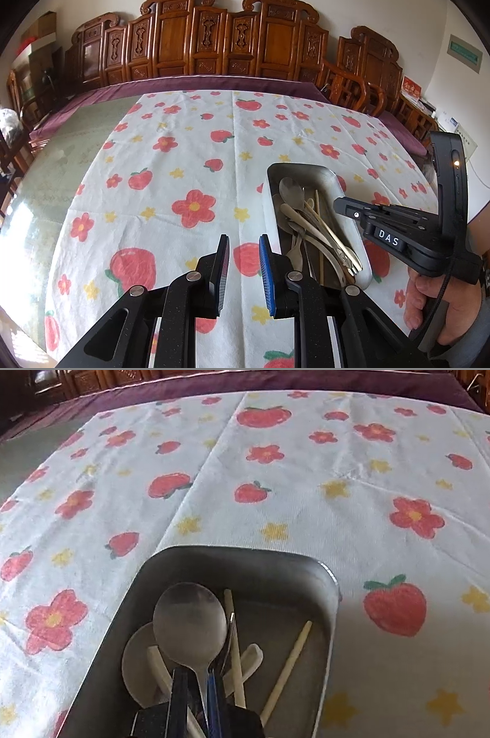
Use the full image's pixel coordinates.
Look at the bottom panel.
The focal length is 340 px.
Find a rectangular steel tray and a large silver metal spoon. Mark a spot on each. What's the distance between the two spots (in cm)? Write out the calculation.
Rectangular steel tray: at (324, 579), depth ≈ 18.2 cm
Large silver metal spoon: at (192, 634), depth ≈ 19.2 cm
Gap across the image ≈ 8.1 cm
Depth gap = 19.2 - 18.2 = 1.0 cm
Total distance = sqrt(gap across the image^2 + depth gap^2) = sqrt(8.1^2 + 1.0^2) = 8.2 cm
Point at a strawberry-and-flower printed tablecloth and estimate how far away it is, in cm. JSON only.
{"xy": [418, 491], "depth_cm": 27.5}
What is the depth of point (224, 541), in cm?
29.3
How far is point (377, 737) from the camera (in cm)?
16.6
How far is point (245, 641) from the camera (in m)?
0.22
